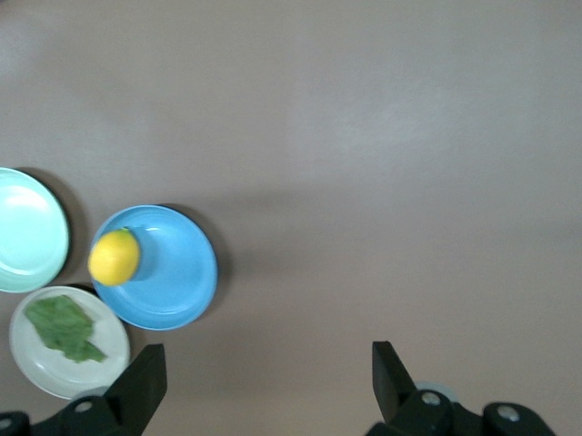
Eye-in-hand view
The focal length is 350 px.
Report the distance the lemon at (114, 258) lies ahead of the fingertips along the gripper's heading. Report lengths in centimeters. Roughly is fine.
around 33 centimeters
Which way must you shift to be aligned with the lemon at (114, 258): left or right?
left
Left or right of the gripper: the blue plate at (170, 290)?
left
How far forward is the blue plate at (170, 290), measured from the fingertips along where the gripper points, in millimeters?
around 379 millimeters
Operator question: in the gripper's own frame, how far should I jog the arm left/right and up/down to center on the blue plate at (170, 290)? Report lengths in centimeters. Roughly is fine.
left by 18 centimeters, down by 10 centimeters
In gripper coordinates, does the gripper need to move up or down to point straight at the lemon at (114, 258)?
down
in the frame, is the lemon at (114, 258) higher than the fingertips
yes
